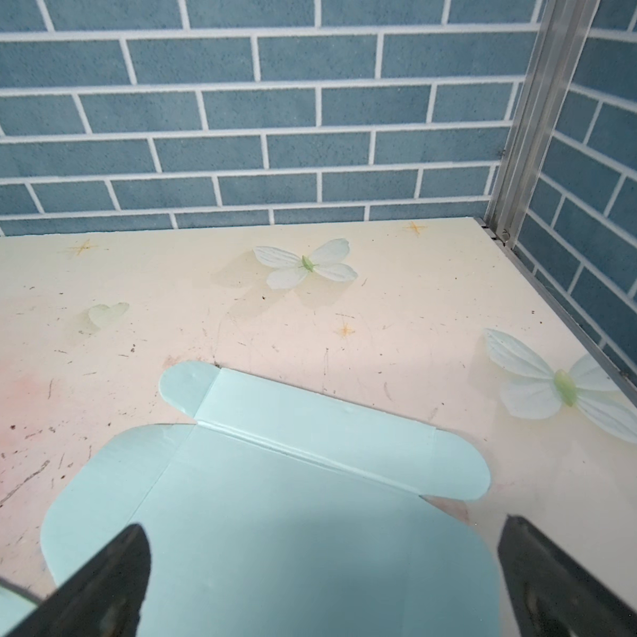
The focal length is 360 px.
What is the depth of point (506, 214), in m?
0.456
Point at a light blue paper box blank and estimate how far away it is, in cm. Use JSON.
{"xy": [298, 540], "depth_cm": 17.9}
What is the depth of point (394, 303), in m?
0.322
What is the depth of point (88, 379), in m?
0.259
